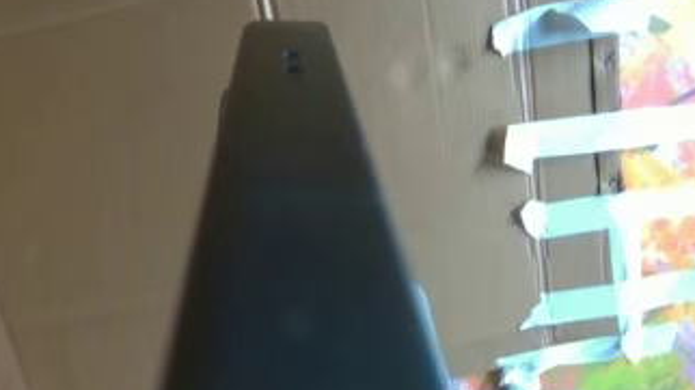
Q: How much larger is the depth of the surface at 678,371 than that of the surface at 83,386? Tell me briefly.
A: The surface at 678,371 sits 18.2 centimeters further back.
Q: If I drew a straight line from the surface at 575,339 to the surface at 512,352, how long would it be? Tell me briefly.
A: Somewhere around 9.3 centimeters.
Q: What distance is the surface at 575,339 from the camera at? Tell me briefly.
A: Looks like 107.4 centimeters.
Q: I want to know how far the surface at 512,352 is from the camera. Tell me briefly.
A: It's about 106.0 centimeters away.
Q: Compute the depth of the surface at 693,304 in camera coordinates. Tell me briefly.
A: Its depth is about 109.7 centimeters.
Q: What's the range from the camera to the surface at 536,44? Tell me briefly.
A: About 94.5 centimeters from the camera.
Q: Depth of the surface at 42,332 from the viewer? Tell me briefly.
A: Roughly 91.1 centimeters.
